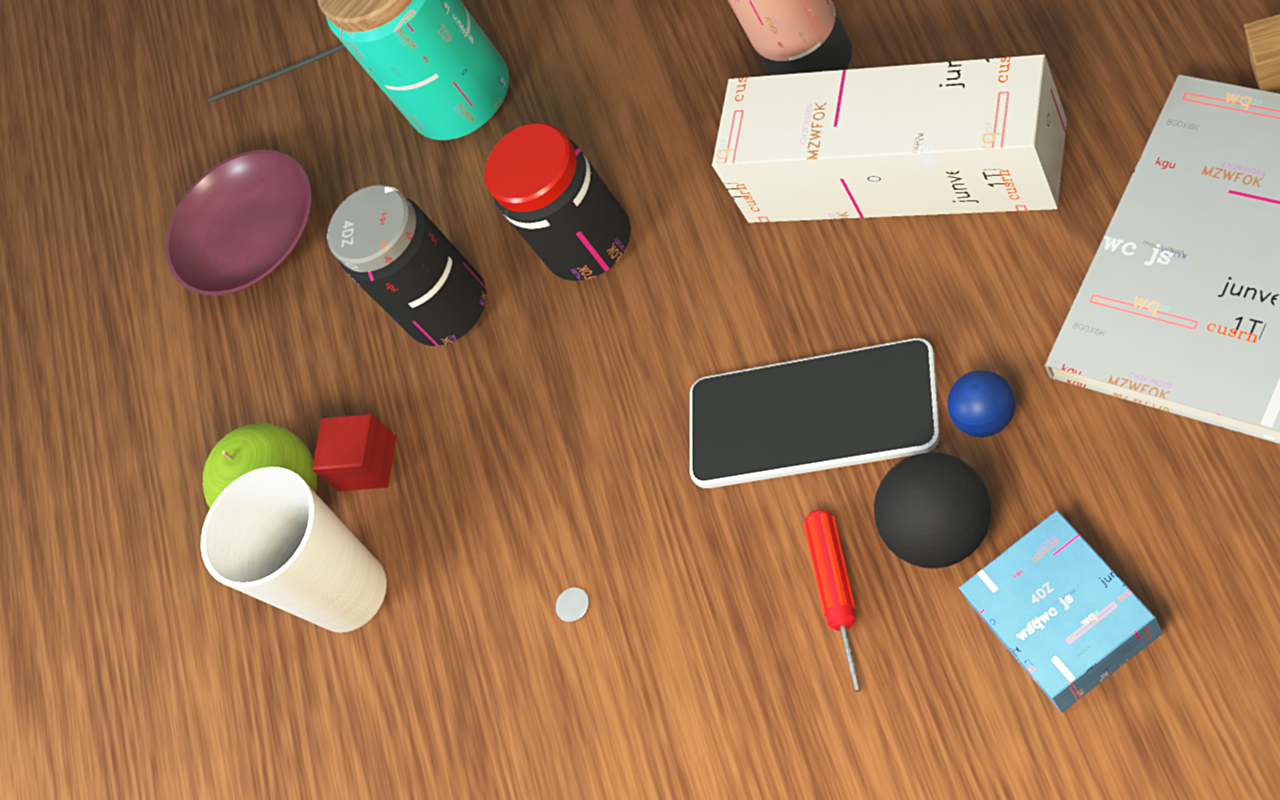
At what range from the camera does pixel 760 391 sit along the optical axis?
120.2 cm

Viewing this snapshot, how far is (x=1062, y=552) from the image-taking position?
41.65 inches

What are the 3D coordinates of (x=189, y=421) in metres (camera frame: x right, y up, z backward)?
(-0.327, -0.016, -1.385)

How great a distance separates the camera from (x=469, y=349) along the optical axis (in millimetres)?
1316

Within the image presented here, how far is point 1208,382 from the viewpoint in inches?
42.57

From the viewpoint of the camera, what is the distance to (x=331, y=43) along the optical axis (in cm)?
150.5

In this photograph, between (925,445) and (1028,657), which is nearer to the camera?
(1028,657)

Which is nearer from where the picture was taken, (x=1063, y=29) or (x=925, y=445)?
(x=925, y=445)

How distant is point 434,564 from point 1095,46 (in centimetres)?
54.5

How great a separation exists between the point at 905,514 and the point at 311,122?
637mm

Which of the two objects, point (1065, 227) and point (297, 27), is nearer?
point (1065, 227)

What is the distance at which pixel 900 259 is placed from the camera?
1.216 m

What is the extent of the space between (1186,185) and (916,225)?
0.562ft

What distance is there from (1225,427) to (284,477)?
0.565 meters

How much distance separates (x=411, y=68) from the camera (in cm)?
133.0

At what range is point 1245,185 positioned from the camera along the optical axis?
3.699 ft

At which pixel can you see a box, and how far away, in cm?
(893, 141), 116.9 cm

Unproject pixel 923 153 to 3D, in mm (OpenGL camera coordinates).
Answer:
(172, 150, -1158)
